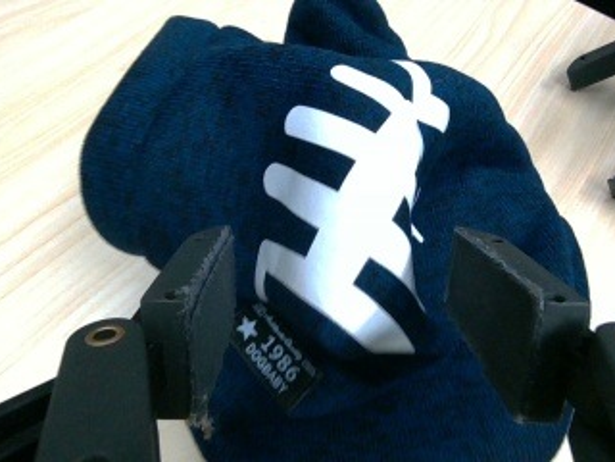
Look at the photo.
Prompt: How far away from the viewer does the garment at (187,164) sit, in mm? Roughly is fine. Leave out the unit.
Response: 144

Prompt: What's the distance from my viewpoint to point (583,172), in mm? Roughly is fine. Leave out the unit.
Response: 265

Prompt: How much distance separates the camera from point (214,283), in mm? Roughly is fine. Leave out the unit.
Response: 83

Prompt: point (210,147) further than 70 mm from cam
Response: Yes

